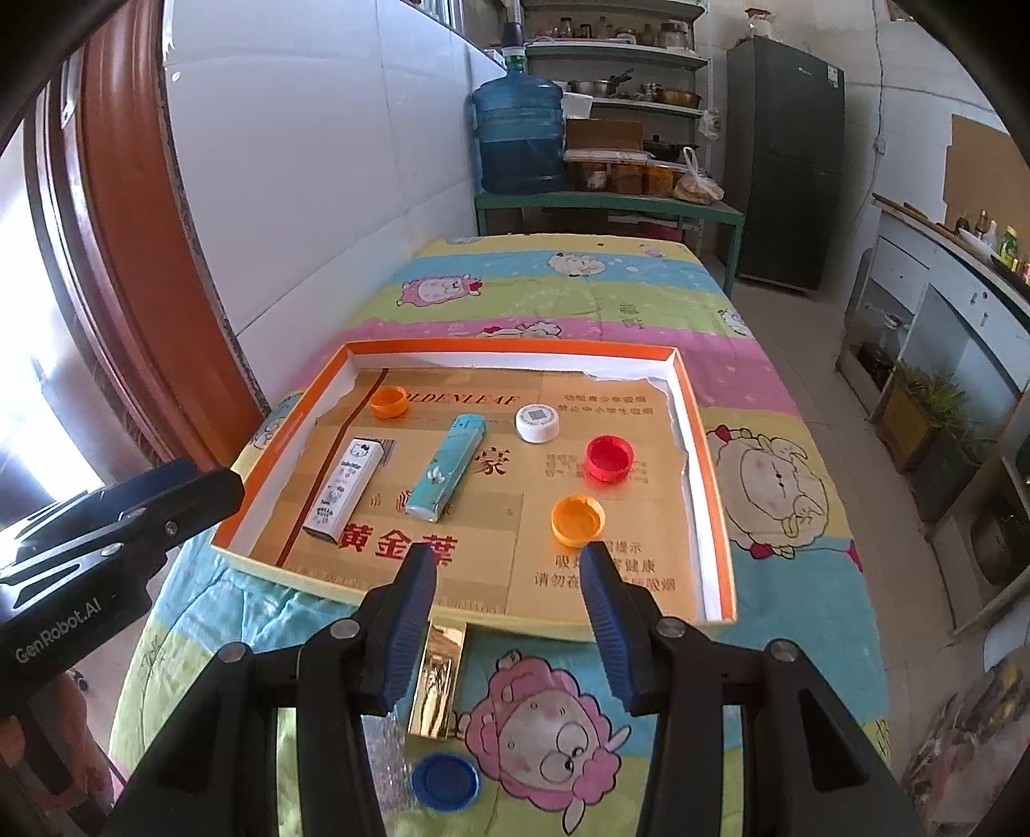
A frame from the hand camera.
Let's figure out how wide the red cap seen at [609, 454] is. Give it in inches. 1.2
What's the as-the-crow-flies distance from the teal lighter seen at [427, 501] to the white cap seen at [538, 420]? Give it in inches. 3.7
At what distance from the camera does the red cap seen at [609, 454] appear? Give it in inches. 10.0
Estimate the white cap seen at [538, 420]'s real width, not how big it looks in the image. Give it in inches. 1.2
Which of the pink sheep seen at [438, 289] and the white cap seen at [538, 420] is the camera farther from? pink sheep
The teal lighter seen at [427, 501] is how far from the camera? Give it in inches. 9.1
